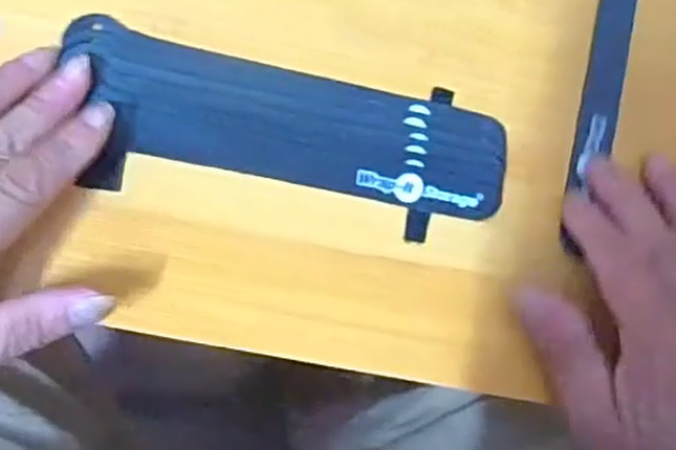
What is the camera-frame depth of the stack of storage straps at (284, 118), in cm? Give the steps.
Opposite edges: (91, 98), (505, 135)
True size across the line of sight ≈ 18.3 cm
Apparent size = √((505 - 91)² + (135 - 98)²) = 416 px
Focal length ≈ 760 px
Depth = focal length × true size / apparent size = 760 × 18.3 / 416 = 33.4 cm
